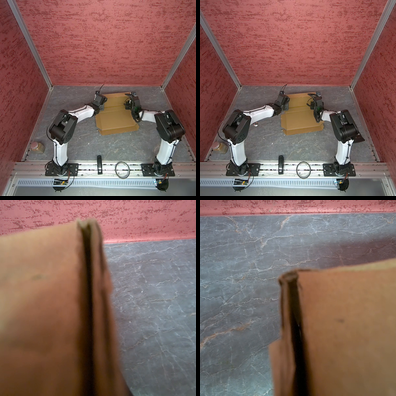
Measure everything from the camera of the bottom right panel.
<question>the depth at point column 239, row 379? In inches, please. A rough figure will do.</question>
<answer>7 inches</answer>
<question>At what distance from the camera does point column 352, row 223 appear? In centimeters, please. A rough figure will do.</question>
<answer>25 centimeters</answer>
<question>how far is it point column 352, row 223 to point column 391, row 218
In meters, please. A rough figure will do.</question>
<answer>0.10 meters</answer>
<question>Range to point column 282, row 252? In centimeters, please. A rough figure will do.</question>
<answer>24 centimeters</answer>
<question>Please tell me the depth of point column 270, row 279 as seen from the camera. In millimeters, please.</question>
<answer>216 millimeters</answer>
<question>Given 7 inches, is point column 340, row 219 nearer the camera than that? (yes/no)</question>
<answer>no</answer>
